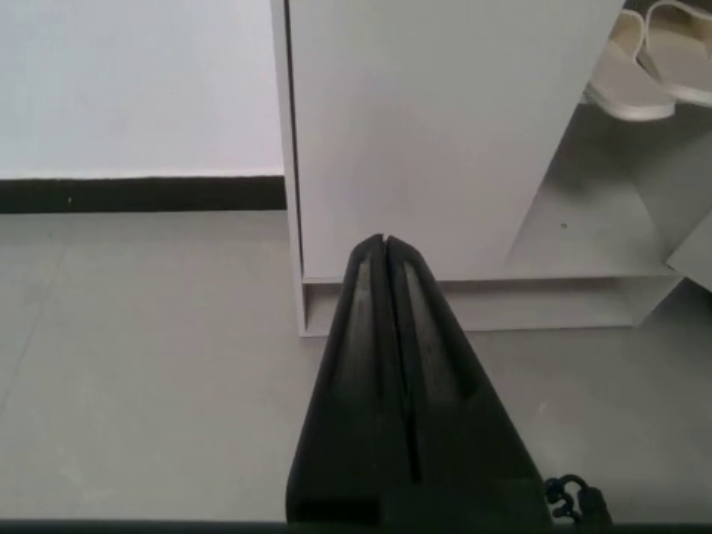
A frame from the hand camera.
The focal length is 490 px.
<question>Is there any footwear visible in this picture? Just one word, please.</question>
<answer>Yes</answer>
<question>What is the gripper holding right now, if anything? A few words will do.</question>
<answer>Nothing, it's empty</answer>
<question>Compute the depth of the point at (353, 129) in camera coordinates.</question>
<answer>That's 461 millimetres.</answer>
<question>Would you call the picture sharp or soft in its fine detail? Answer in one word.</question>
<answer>Soft</answer>
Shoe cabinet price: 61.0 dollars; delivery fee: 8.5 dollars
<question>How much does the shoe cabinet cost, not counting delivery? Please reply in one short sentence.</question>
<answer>The shoe cabinet costs 61.0 dollars.</answer>
